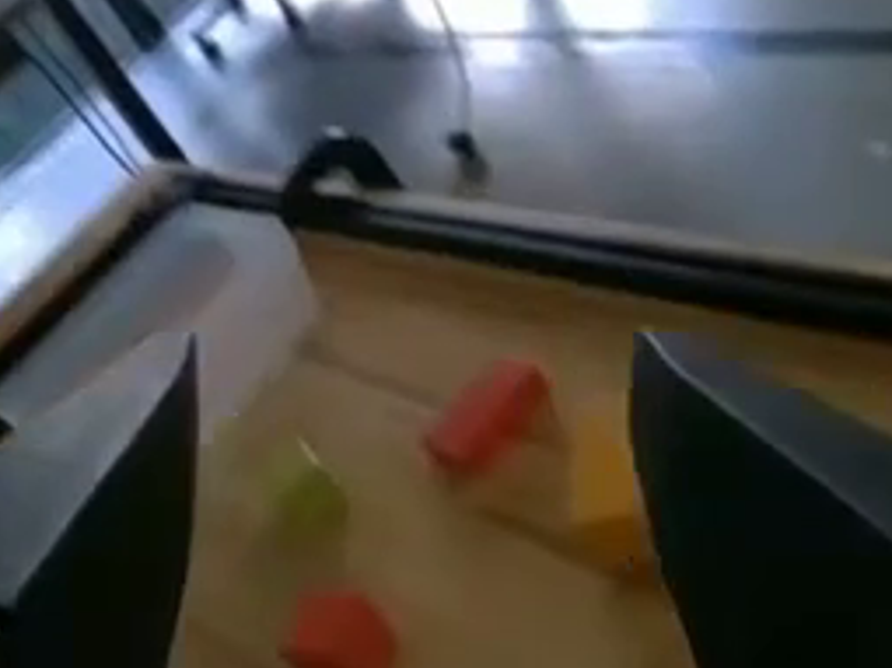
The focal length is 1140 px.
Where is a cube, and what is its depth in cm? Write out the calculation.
Position in the image: (341, 645)
Opposite edges: (296, 620), (390, 667)
Span in pixels = sqrt((390 - 296)^2 + (667 - 620)^2) = 105 px
Actual span ≈ 4.4 cm
Distance from the camera = focal length * actual span / span in pixels = 1140 * 4.4 / 105 = 47.8 cm
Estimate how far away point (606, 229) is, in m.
0.612
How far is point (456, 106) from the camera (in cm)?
265.8
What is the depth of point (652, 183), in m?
2.074
